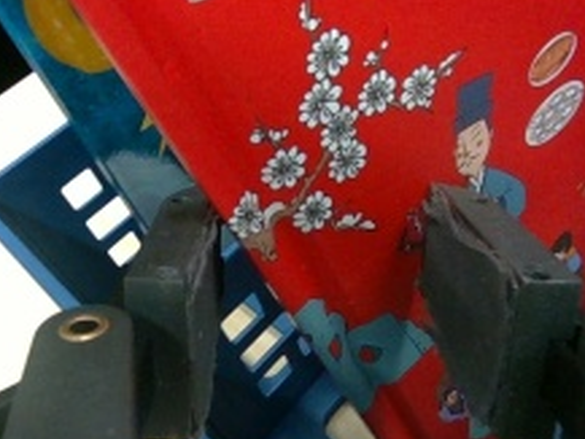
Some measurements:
### Straight-line distance, pixel column 222, row 432 to pixel column 532, row 41 (cm)? Number only.
13.5

### Along the viewing direction, how far away is pixel column 532, row 41 (cm)? Number only.
9.9

### At what distance from the camera does pixel column 357, row 65 appear (cm)? Number only.
8.3

### Let me know the depth of pixel column 440, row 305. Answer in cm. Number only.
9.3

### Which has the larger distance to the camera, pixel column 222, row 432 or pixel column 130, row 348?
pixel column 222, row 432

### Measure the straight-line distance from pixel column 130, row 348 to pixel column 316, row 206. Answer in cm. Number only.
3.6

### How far is pixel column 28, row 157 from where the picture was taken (cm)? Number only.
17.6

